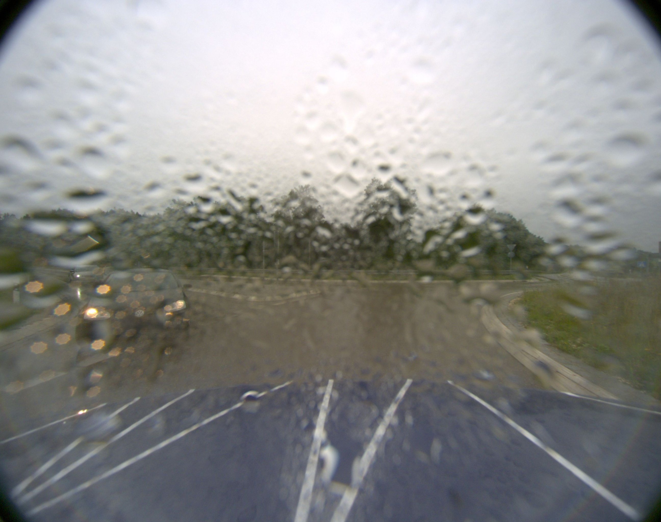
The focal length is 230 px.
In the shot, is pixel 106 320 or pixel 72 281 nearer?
pixel 106 320

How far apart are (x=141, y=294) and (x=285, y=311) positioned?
13.7 feet

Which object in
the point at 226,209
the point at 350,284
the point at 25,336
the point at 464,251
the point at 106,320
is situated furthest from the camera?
the point at 226,209

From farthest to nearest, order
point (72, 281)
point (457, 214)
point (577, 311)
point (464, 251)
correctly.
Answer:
point (457, 214) → point (464, 251) → point (72, 281) → point (577, 311)

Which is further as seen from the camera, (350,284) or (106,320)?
(350,284)

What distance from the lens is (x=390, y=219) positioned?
25276 millimetres

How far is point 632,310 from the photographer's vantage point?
5.14 m

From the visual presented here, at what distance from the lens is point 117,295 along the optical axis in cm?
594

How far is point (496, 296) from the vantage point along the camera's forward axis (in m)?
11.3

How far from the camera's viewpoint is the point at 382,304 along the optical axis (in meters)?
9.20

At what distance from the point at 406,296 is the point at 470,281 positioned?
1124cm

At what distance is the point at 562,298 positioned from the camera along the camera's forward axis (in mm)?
7308

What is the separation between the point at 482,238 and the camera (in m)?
37.6

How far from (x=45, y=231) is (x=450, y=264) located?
10902cm

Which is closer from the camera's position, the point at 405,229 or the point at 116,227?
the point at 405,229

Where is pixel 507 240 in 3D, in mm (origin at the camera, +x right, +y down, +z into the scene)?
(33353, -4424, 44108)

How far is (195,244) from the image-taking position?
39.9 meters

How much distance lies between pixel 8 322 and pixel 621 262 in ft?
262

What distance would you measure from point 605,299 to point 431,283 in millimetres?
12195

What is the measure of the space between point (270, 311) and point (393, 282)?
12444 mm

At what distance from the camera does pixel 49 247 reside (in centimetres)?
6542

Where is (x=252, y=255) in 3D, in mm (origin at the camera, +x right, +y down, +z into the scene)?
(-12971, -1300, 37882)

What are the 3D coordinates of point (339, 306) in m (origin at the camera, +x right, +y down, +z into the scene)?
(0.29, 1.64, 8.86)
